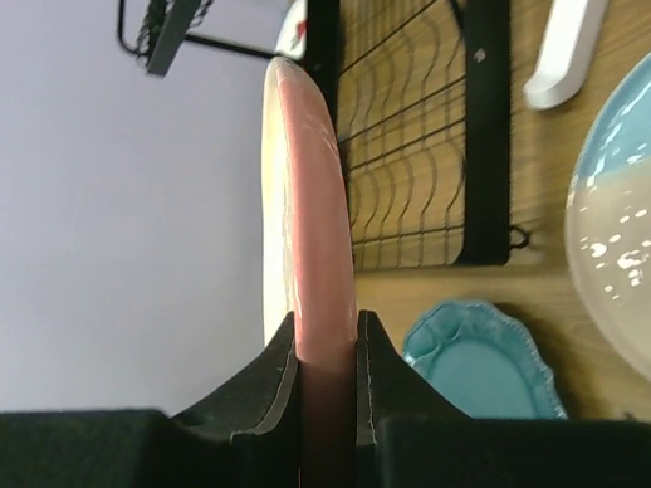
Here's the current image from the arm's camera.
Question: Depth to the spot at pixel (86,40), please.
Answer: Roughly 76.1 cm.

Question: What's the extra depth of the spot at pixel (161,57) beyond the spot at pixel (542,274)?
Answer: That's about 10.6 cm.

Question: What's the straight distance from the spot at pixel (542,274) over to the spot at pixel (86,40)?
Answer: Roughly 73.3 cm.

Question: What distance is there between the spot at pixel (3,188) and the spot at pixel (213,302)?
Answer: ~33.4 cm

